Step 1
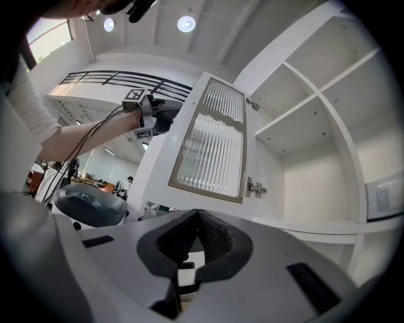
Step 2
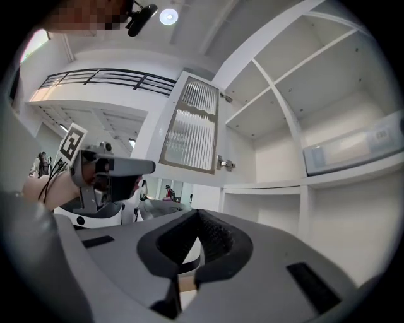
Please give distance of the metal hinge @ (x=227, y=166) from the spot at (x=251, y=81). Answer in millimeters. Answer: The estimated distance from the spot at (x=251, y=81) to the metal hinge @ (x=227, y=166) is 562 millimetres.
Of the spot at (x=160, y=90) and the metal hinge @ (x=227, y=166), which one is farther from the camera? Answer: Of the pair the metal hinge @ (x=227, y=166) and the spot at (x=160, y=90), the one farther out is the spot at (x=160, y=90).
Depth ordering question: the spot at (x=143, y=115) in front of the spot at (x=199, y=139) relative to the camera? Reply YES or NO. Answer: NO
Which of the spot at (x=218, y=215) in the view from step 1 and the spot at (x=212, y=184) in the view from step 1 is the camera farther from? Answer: Out of the spot at (x=218, y=215) in the view from step 1 and the spot at (x=212, y=184) in the view from step 1, the one further from the camera is the spot at (x=212, y=184) in the view from step 1.
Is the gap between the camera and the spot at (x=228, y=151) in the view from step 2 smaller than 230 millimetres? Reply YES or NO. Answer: NO
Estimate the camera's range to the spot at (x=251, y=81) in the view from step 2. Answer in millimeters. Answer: Judging by eye, the spot at (x=251, y=81) in the view from step 2 is 452 millimetres from the camera.
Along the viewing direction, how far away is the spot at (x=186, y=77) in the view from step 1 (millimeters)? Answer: The spot at (x=186, y=77) in the view from step 1 has a depth from the camera of 2014 millimetres.
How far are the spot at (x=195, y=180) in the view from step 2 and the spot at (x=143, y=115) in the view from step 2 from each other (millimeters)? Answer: The estimated distance from the spot at (x=143, y=115) in the view from step 2 to the spot at (x=195, y=180) in the view from step 2 is 1676 millimetres.
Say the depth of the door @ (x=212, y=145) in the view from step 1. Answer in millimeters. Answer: In camera coordinates, the door @ (x=212, y=145) in the view from step 1 has a depth of 278 millimetres.
